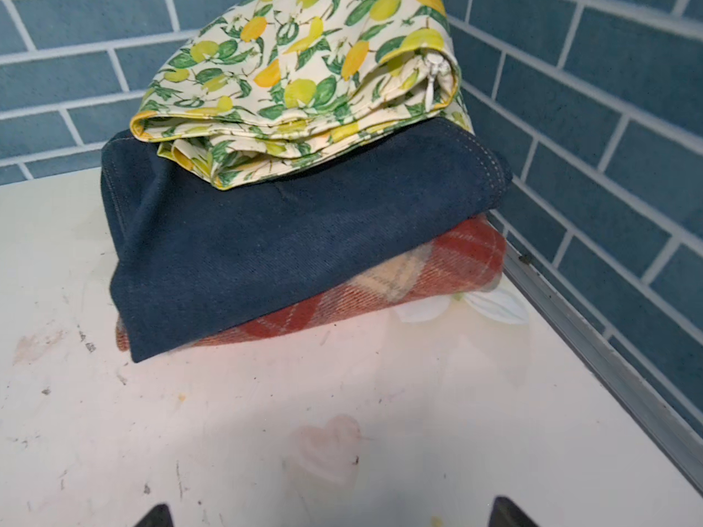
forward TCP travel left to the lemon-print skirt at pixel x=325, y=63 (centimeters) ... 22.7
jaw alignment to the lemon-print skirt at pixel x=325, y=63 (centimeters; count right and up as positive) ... [0.4, 11.0]
